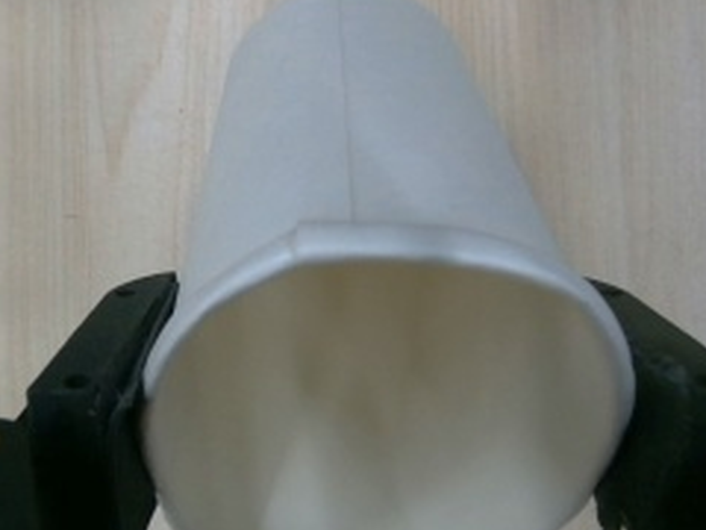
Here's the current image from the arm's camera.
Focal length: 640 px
[request] which one closer to camera, the surface at (22, 487) or the surface at (186, 513)? Format: JSON
[reply] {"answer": "surface at (22, 487)"}
[request] At what distance from the camera does the surface at (501, 257) appear, in centimetres? Format: JSON
[reply] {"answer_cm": 6.1}
[request] So how far away from us is the surface at (598, 242) in this picture, in centimetres? Format: JSON
[reply] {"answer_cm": 18.1}
